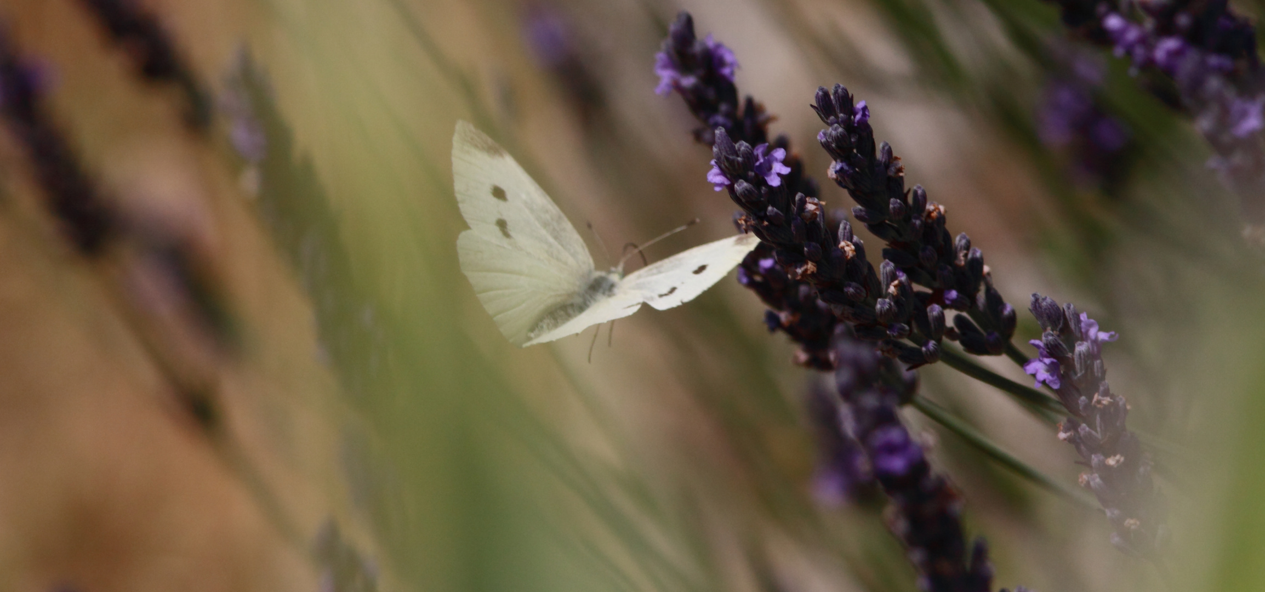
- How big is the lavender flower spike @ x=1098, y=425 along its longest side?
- I'd guess 3.4 cm.
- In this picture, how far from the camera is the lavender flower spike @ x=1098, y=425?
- About 11.7 cm from the camera.
